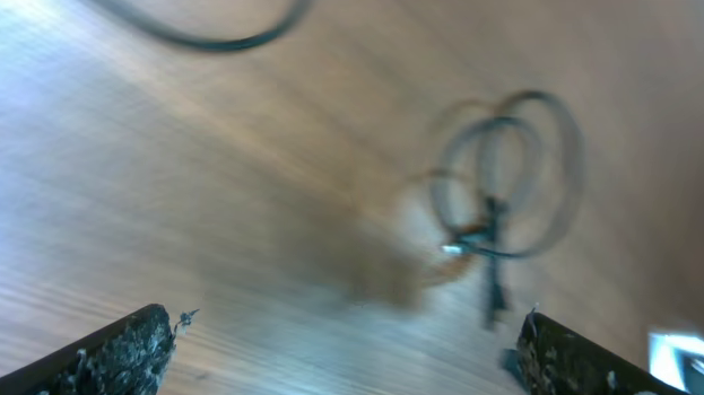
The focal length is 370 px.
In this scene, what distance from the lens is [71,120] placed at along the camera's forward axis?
19.5 centimetres

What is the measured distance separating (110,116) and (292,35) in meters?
0.118

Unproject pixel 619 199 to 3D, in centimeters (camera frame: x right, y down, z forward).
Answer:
(32.4, 0.2, 44.1)

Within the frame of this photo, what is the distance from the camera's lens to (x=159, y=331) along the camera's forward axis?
0.090 metres

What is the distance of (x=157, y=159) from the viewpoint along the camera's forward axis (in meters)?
0.218

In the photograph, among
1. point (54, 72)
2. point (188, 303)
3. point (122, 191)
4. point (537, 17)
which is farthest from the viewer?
point (537, 17)

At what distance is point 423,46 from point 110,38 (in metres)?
0.204

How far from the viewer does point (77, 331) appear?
22.0cm

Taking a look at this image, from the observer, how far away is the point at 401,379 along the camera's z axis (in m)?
0.350

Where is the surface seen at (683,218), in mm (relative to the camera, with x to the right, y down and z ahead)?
(473, 30, 521)

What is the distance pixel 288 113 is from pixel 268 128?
0.056ft

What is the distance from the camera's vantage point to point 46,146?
0.193 metres

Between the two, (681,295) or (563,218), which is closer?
(563,218)

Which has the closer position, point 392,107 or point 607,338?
point 392,107

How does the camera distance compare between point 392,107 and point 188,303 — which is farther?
point 392,107

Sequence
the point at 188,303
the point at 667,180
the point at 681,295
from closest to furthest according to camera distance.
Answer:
the point at 188,303, the point at 667,180, the point at 681,295

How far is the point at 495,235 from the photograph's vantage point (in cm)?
36.0

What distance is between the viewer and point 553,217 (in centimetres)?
39.3

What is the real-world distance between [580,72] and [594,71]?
2.3cm

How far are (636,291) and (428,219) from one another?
404mm

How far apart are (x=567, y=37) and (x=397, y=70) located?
0.190 metres

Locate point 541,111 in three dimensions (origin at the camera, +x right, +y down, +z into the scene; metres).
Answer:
(0.181, -0.082, 0.348)

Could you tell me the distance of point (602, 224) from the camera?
0.438 m
